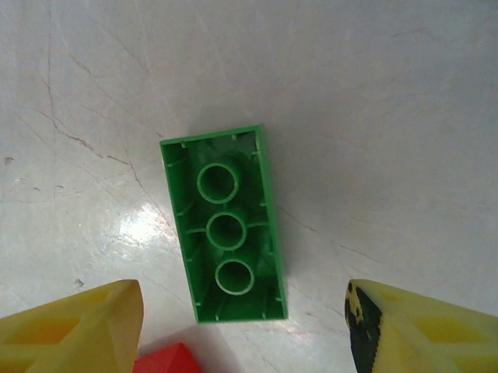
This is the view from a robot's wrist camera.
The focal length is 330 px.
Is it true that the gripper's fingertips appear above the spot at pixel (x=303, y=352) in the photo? Yes.
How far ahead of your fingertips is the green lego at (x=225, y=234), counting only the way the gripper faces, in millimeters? Close to 23 millimeters.
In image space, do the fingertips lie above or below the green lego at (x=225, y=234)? The fingertips appear below the green lego at (x=225, y=234) in the 2D image.
